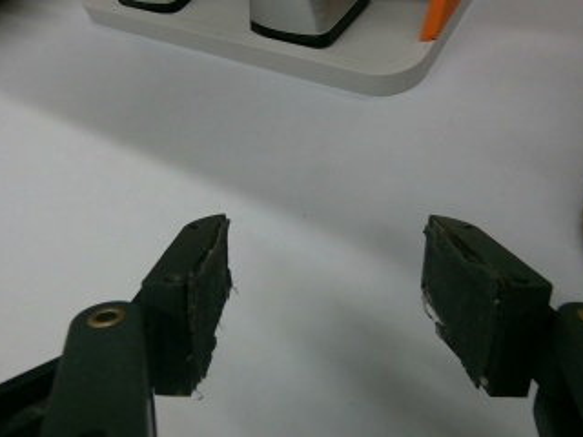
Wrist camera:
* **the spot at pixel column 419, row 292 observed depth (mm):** 134
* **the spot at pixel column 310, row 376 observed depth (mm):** 126
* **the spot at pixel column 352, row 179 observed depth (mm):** 163
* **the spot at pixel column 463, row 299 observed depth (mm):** 81
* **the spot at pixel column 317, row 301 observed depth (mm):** 138
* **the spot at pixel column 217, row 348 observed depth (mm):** 135
